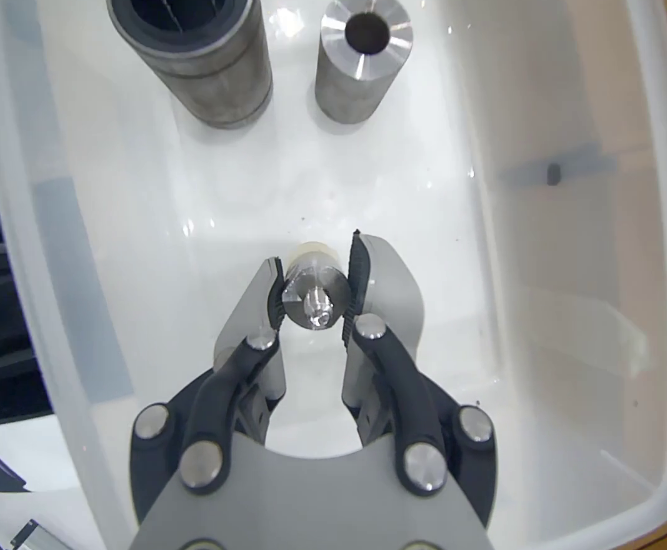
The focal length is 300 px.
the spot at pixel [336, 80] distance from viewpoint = 0.124 m
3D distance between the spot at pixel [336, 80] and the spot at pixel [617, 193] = 0.117 m
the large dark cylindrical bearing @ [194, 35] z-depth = 0.091 m
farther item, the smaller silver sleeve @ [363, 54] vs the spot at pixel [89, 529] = the spot at pixel [89, 529]
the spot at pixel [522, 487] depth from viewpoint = 0.204 m
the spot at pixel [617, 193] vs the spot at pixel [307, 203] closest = the spot at pixel [617, 193]
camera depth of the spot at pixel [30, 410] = 0.410 m
